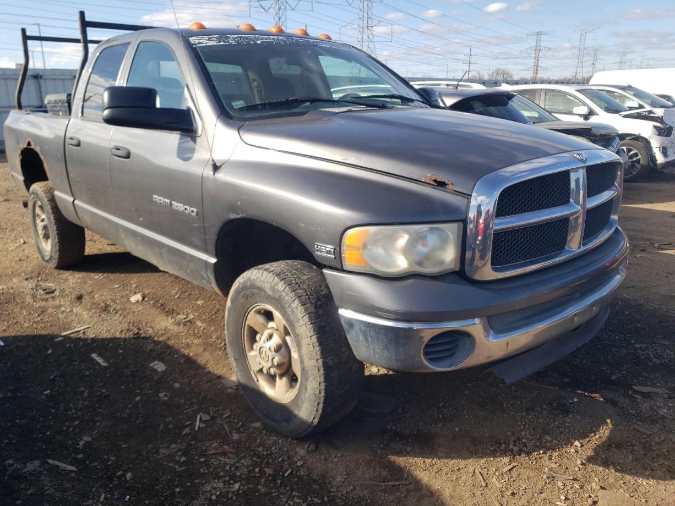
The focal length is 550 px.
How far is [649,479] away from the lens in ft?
7.76

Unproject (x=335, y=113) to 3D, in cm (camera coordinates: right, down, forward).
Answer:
(-1, -76, 301)

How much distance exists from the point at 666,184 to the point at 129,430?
33.5 ft

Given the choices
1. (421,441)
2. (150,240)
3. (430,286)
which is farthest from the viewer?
(150,240)

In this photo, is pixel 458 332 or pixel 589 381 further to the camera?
pixel 589 381

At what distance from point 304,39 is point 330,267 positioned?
210 cm

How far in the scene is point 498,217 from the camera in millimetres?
2207

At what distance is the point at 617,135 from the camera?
7.32m

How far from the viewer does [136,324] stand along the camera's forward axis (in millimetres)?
4005

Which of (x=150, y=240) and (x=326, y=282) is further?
(x=150, y=240)

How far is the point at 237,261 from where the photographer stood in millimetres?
3063

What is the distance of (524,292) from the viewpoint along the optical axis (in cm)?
227

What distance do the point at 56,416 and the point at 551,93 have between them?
1062cm

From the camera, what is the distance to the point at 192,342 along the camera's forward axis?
3717mm

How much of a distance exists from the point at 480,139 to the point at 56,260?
4062 millimetres

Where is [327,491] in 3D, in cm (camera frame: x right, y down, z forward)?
(-4, 102, 236)

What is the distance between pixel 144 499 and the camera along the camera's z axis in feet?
7.64

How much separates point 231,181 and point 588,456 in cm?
210

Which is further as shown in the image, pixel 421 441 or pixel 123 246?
pixel 123 246

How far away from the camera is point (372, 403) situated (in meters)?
2.93

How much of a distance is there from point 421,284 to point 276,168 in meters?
0.89

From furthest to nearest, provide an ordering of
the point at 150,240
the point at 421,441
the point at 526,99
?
the point at 526,99 → the point at 150,240 → the point at 421,441

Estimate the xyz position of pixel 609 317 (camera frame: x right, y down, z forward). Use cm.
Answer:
(193, 46, 394)
